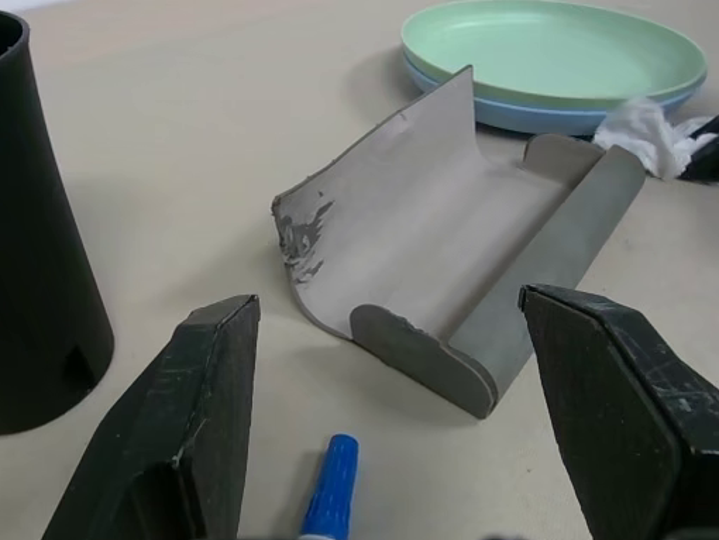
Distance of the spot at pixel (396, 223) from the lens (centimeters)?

It's 25.1 cm away.

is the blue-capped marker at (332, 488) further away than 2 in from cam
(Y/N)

Y

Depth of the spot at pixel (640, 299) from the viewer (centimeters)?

22.4 cm or so.

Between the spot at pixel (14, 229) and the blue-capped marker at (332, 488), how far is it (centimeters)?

10.7 cm

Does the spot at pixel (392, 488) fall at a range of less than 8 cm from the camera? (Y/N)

N

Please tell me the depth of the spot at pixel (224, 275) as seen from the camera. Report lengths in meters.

0.230 m from the camera.

